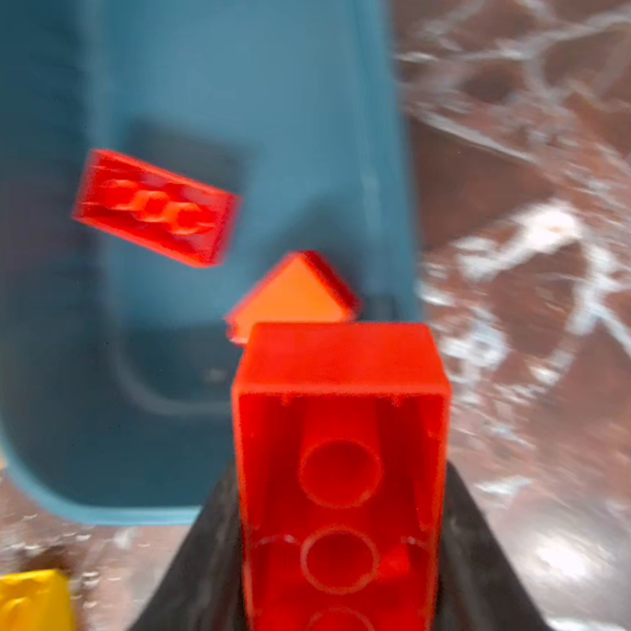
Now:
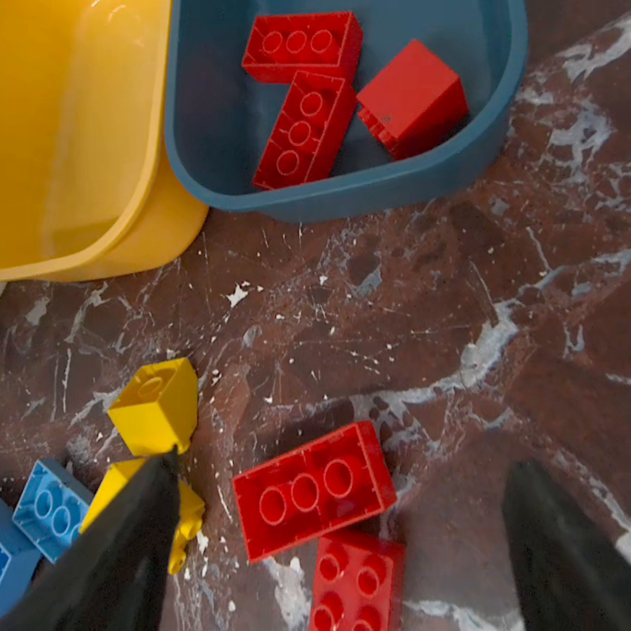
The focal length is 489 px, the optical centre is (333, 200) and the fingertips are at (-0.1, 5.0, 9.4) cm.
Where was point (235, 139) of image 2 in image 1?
[80, 329]
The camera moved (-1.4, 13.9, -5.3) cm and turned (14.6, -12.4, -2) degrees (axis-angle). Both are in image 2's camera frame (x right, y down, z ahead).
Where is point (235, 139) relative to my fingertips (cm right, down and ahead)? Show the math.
Same point in image 1: (80, 329)
Lens distortion: small
Without the rotation = (80, 329) rotated by (-14.6, 12.4, 2) degrees = (179, 449)
Parallax in y = 449 − 139 = 310 px
Pixels from centre = 449 − 200 = 249 px
Depth = (focal length × move down − pixels from centre × move ahead) / parallax = (489 × 13.9 − 249 × (-5.3)) / 310 = (6797.1 − (-1319.7)) / 310 = 8116.8 / 310 = 26.2 cm
Right of the camera ≈ -5.3 cm
Down from the camera ≈ -3.1 cm
Offset = (right, down, depth) − fingertips = (-5.3, -3.1, 26.2) − (-0.1, 5.0, 9.4) = (-5.2, -8.1, 16.8) cm
Would the fingertips close on that exact spot? no
